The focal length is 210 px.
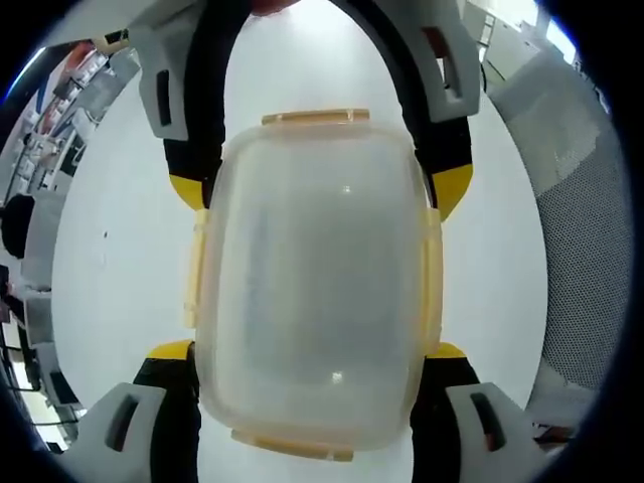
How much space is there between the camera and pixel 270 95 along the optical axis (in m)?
0.214

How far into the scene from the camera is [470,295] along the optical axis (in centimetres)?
13.1

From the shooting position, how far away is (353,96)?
19.3 cm

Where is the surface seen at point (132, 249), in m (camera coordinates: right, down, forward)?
(-0.234, 0.007, 0.198)

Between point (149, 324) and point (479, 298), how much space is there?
0.320 meters

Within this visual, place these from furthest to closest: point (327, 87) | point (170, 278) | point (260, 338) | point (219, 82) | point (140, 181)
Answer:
point (140, 181)
point (327, 87)
point (170, 278)
point (260, 338)
point (219, 82)

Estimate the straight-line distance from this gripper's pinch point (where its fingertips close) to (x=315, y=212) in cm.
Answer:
7.3

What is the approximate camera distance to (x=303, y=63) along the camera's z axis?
0.735 ft

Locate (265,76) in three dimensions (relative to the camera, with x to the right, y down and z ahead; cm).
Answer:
(-7.1, -23.6, 22.8)

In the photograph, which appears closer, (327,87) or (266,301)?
(266,301)

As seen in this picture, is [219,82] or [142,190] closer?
[219,82]

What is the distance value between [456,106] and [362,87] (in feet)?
0.653

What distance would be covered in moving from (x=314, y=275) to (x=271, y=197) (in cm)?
6.2

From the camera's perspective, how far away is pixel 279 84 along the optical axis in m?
0.217

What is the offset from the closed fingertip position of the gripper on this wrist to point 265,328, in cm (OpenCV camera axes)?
(-3.1, 0.6, 0.8)

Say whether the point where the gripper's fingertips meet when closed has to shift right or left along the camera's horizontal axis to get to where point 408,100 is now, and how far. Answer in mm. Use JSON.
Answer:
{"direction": "right", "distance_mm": 34}

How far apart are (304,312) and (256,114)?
21.7 cm

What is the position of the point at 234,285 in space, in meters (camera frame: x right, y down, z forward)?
(-0.055, 0.028, 0.137)

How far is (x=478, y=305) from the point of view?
12.7 centimetres

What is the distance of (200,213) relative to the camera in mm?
110

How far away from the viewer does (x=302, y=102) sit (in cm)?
20.1

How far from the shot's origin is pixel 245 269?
0.139 m

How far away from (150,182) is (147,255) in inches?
4.13

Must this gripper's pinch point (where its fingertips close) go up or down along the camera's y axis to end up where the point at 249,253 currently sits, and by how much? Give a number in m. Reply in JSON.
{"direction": "up", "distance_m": 0.044}

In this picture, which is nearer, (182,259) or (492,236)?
(492,236)

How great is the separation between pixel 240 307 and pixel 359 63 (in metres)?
0.317

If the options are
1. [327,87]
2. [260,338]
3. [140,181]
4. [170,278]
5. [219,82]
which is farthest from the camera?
[140,181]
